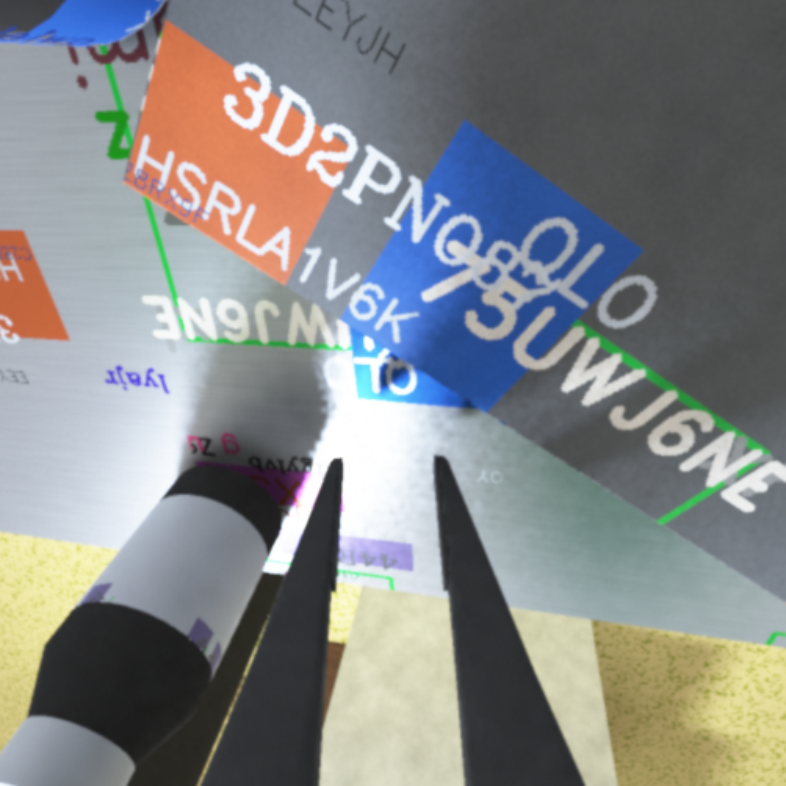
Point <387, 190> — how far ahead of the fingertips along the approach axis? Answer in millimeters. Looks like 7 millimeters.
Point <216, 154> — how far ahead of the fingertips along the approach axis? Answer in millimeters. Looks like 15 millimeters.
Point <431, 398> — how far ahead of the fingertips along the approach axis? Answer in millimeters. Looks like 16 millimeters.
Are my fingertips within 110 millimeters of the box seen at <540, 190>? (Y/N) Y
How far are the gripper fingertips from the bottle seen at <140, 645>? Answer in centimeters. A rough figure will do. Looks like 8 centimeters.
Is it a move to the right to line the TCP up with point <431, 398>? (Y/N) Y
